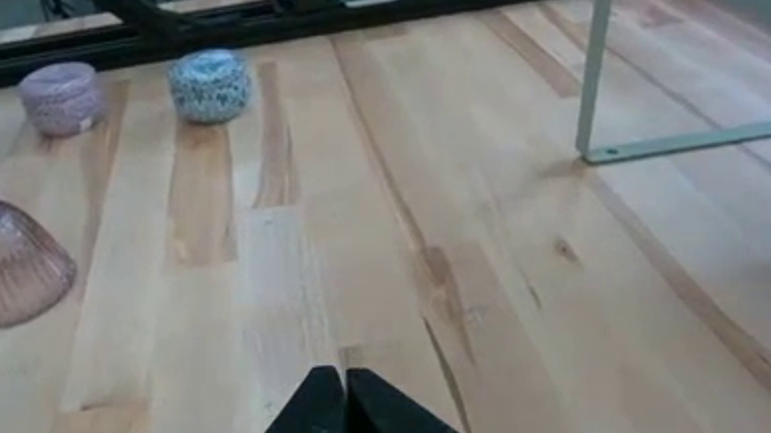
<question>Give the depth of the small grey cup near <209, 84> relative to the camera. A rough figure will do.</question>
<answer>~47 centimetres</answer>
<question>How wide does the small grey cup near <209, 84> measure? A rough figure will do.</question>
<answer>~6 centimetres</answer>
